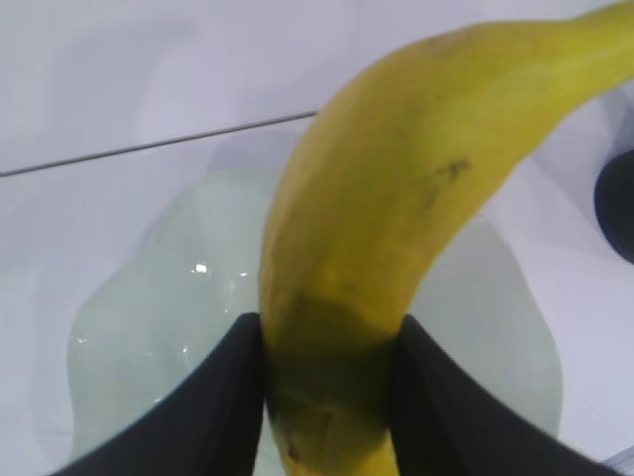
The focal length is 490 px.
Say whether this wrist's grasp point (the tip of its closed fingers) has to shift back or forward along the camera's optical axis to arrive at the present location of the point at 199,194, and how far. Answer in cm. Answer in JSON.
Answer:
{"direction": "forward", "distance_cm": 13.9}

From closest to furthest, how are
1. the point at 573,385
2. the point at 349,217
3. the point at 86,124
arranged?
the point at 349,217 → the point at 86,124 → the point at 573,385

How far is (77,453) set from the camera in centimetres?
23.3

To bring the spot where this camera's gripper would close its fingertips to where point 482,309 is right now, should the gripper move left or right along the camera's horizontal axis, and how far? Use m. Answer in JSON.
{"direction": "right", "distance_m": 0.092}

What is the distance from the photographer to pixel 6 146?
0.252 m

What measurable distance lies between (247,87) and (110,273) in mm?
126

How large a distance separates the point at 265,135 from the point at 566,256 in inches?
7.73

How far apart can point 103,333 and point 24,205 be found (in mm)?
77

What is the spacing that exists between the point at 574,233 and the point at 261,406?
26.2 cm

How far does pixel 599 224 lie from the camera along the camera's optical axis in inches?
12.14

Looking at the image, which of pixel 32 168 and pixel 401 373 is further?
pixel 32 168

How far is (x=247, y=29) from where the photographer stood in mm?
287

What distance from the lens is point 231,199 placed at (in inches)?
10.10

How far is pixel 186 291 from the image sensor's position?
242mm

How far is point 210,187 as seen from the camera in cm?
26.1

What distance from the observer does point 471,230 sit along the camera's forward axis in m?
0.291

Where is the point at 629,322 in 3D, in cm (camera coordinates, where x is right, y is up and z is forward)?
(19.1, -6.2, 30.1)

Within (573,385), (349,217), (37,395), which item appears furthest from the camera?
(573,385)

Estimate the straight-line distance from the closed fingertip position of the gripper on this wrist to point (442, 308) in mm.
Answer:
161

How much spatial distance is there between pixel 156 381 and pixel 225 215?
87 millimetres

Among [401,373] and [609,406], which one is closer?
[401,373]

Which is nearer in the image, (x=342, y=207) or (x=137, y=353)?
(x=342, y=207)

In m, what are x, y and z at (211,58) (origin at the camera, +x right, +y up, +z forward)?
(-0.061, 0.094, 0.280)

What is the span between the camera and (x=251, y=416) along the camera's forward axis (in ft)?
0.331

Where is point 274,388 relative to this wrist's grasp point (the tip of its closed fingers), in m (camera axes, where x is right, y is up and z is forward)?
(-0.011, -0.002, -0.021)

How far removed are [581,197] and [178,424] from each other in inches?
11.98

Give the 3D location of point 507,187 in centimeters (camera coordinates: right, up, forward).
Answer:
(11.7, 2.1, 30.2)
